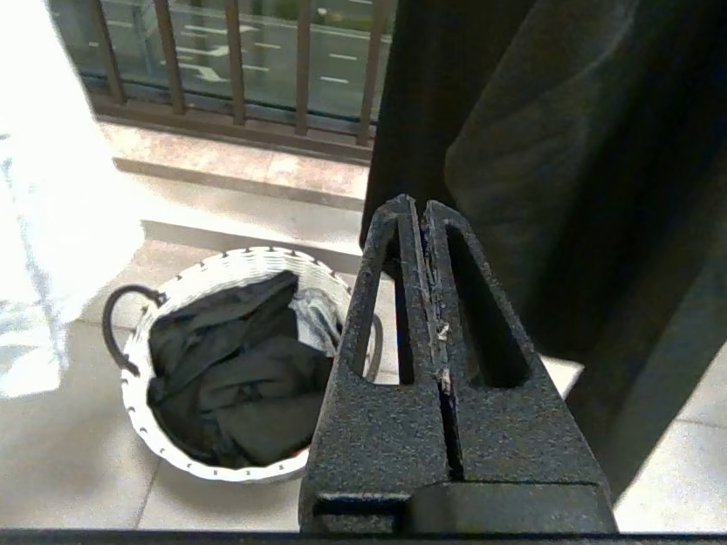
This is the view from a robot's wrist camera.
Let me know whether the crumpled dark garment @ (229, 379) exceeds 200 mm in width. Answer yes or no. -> yes
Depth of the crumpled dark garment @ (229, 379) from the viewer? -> 82.4 cm, roughly.
